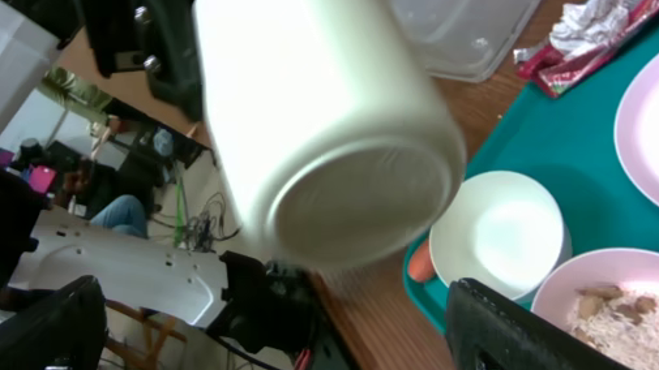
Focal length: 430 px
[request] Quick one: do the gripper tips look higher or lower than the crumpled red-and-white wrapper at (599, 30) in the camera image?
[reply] Lower
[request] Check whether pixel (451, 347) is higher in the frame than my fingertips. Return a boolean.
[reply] False
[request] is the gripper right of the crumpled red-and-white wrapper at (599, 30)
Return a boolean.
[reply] False
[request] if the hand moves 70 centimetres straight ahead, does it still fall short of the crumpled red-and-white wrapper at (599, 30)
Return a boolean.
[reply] False
